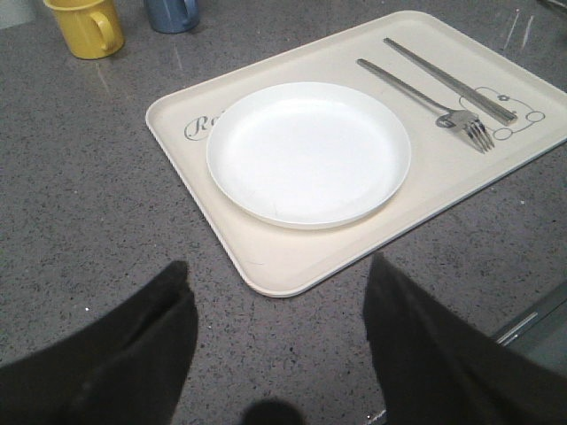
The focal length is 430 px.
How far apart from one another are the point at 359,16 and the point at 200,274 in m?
0.411

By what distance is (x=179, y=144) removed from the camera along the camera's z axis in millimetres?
421

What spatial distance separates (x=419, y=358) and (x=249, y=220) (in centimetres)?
27.9

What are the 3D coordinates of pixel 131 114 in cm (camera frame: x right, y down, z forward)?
(-16.0, -8.2, 45.6)

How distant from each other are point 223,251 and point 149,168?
12.0 cm

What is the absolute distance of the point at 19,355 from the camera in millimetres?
295

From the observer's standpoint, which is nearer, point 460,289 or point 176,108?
point 460,289

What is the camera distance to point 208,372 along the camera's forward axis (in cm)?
28.3

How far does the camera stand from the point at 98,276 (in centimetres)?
33.2

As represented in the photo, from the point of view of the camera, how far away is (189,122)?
44.2 cm

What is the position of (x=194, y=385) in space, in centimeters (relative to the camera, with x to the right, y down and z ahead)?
(-5.7, 12.2, 27.7)

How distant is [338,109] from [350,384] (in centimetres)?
26.7

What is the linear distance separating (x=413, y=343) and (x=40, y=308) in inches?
12.17

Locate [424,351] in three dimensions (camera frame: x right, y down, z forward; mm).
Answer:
(27, 30, 84)

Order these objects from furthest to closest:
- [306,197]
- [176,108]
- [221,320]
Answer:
[176,108] → [306,197] → [221,320]

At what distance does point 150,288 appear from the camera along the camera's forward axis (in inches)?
3.74

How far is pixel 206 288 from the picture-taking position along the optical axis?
322mm

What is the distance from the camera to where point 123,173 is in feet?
1.317

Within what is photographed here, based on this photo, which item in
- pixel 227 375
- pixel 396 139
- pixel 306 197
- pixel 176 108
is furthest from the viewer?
pixel 176 108

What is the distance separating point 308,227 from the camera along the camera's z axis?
0.344 meters

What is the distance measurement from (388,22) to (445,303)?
1.233 ft

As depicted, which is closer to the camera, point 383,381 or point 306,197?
point 383,381

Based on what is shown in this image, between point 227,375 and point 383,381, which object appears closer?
point 383,381
